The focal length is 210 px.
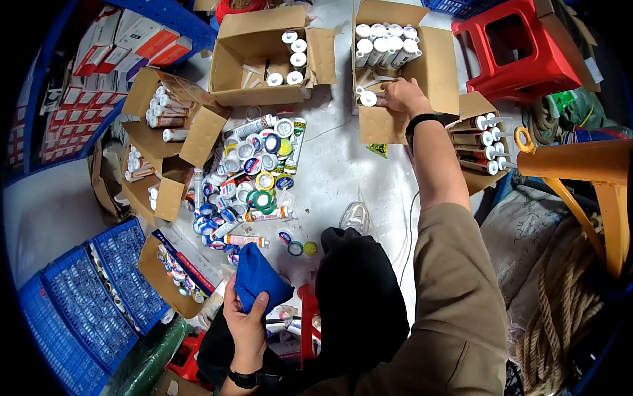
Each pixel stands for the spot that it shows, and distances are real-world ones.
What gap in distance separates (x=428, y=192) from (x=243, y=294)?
34.5 cm

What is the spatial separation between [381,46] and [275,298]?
686 millimetres

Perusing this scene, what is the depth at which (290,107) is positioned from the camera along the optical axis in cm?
70.6

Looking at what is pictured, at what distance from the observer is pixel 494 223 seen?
0.601 m

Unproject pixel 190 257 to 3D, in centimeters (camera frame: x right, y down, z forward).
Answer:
(-64.7, 30.2, 90.6)

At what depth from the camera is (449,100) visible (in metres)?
0.449

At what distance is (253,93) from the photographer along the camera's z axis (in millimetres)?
549

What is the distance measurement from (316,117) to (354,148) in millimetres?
187

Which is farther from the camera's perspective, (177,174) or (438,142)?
(177,174)

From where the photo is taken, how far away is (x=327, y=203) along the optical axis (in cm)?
82.4

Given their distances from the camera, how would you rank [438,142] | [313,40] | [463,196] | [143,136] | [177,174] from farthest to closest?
[177,174] → [143,136] → [313,40] → [438,142] → [463,196]

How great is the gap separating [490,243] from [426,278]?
65.2 centimetres

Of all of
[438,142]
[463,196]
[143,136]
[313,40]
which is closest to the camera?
[463,196]

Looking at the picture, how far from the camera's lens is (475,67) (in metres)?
0.593

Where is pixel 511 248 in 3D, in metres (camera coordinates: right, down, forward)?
(0.656, 0.172, 0.459)

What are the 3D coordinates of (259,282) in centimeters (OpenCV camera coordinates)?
(-9.5, 13.9, 31.8)

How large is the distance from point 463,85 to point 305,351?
124.7cm

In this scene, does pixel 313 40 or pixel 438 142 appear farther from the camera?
pixel 313 40

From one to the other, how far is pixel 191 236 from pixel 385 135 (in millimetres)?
1023

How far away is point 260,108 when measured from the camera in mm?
756

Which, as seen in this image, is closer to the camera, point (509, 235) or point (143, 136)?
point (509, 235)

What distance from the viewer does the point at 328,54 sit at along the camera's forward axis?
0.538 m

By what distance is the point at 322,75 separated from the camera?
1.787ft
